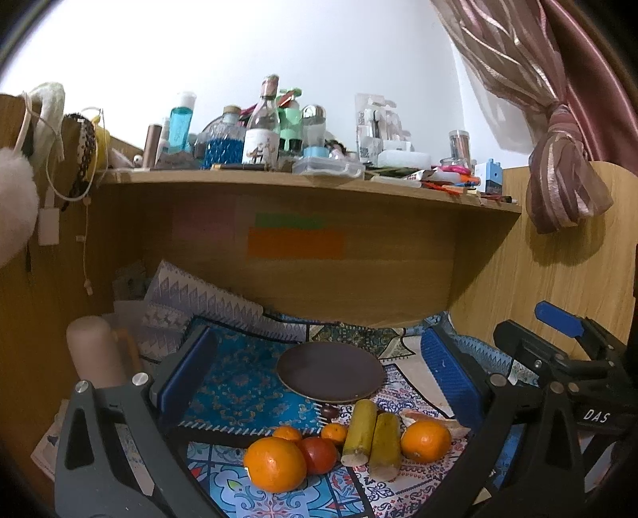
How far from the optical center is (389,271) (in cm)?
56.3

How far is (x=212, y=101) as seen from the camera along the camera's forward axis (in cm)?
44.2

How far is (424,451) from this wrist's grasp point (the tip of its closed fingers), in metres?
0.23

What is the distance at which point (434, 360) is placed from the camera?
91mm

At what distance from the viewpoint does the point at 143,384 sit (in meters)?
0.06

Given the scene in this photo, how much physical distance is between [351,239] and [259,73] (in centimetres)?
45.5

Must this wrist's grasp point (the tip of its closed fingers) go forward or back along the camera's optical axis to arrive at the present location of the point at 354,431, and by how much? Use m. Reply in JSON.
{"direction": "forward", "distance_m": 0.113}

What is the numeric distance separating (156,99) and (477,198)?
28.58 inches

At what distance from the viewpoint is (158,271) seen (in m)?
0.30

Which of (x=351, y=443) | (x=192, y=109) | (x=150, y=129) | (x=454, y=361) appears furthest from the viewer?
(x=192, y=109)

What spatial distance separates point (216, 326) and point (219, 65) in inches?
23.25

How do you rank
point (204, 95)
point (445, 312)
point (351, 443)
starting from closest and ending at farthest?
1. point (351, 443)
2. point (204, 95)
3. point (445, 312)

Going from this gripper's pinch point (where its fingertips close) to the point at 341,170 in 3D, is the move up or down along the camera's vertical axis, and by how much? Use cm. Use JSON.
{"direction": "up", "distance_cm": 14.2}

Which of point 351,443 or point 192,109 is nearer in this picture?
point 351,443

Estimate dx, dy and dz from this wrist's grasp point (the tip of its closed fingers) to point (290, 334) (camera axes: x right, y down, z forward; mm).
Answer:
(-63, 135, 383)

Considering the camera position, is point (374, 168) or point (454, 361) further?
point (374, 168)

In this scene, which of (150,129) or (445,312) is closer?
(150,129)

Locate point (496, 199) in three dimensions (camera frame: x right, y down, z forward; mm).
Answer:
(311, -100, 340)

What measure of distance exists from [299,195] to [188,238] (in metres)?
0.26

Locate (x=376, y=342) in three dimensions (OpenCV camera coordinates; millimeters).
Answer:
(137, 207, 553)

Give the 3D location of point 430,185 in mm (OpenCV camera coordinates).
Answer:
(169, -109, 335)

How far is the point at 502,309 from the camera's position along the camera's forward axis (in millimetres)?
405

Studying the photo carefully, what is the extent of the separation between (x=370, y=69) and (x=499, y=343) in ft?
2.13

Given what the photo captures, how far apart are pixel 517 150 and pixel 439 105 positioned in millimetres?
260

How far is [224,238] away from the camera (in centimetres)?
48.9

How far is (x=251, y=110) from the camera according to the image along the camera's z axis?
0.41m

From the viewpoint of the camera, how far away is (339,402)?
321mm
